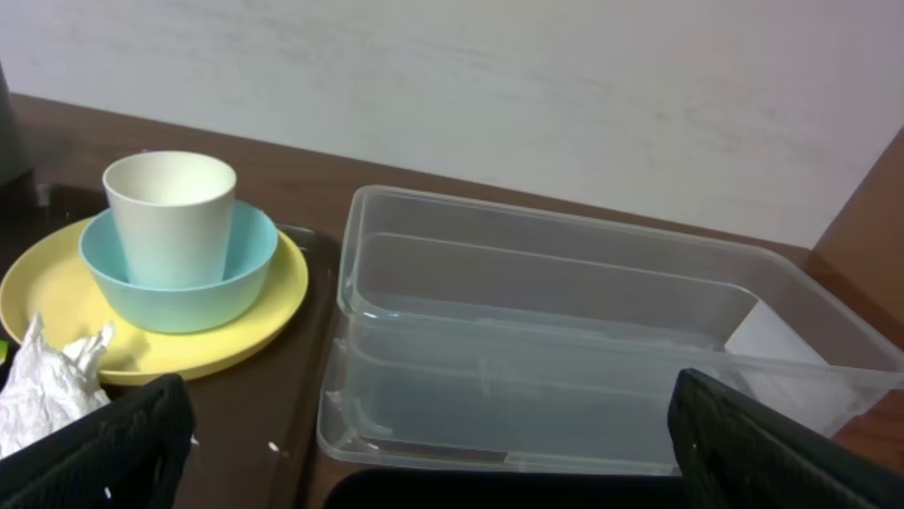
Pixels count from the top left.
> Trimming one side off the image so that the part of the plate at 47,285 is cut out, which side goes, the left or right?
left
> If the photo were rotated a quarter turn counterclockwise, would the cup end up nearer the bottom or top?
bottom
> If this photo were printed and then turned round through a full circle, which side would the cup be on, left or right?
left
